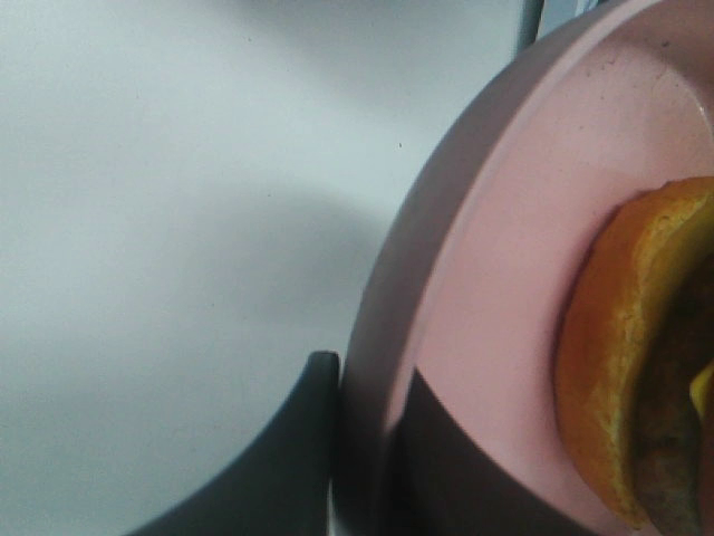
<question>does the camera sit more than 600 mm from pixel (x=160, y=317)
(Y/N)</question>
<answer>N</answer>
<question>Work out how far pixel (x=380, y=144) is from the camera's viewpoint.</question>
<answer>349 mm</answer>
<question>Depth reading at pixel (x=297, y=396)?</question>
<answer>94 mm</answer>
